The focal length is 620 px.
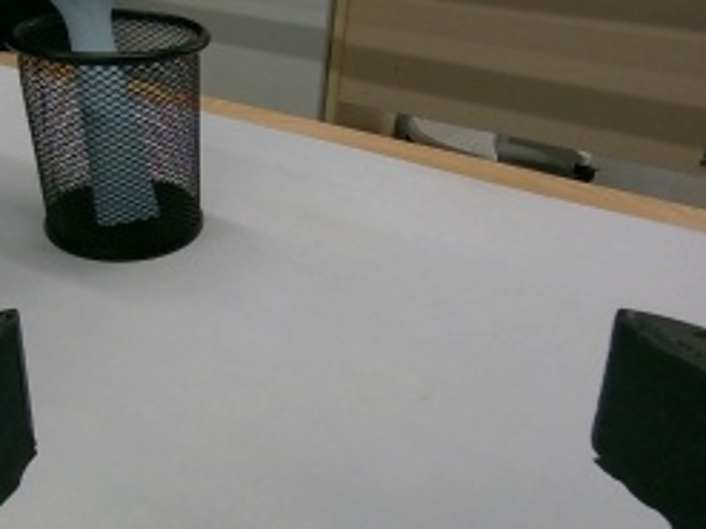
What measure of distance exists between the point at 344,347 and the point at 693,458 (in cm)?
18.0

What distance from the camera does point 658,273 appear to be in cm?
34.5

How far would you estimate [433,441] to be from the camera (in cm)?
21.8

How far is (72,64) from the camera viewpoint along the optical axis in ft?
0.784

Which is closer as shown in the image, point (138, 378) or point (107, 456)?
point (107, 456)

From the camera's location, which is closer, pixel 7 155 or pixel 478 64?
pixel 7 155

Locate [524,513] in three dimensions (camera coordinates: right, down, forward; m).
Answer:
(0.052, 0.077, 0.198)

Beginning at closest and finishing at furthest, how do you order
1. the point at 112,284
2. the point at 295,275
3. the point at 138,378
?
1. the point at 138,378
2. the point at 112,284
3. the point at 295,275

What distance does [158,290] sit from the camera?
27.2 cm

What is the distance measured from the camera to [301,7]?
1.467 metres

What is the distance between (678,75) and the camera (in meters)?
1.305

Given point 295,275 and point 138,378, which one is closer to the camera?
point 138,378

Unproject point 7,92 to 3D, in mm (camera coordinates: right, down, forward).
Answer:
(-283, -142, 478)

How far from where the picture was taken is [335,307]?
0.280 metres

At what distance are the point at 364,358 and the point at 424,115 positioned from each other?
4.406 feet

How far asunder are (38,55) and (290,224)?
0.152 meters

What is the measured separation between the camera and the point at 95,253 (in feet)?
0.934

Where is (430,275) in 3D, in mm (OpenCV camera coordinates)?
(36, 6, 315)

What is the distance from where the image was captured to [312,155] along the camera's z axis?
17.07 inches

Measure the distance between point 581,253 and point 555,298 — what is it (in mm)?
55

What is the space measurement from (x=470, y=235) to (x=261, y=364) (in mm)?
162

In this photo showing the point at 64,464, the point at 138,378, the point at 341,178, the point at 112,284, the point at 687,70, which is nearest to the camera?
the point at 64,464

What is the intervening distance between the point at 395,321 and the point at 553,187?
262 millimetres
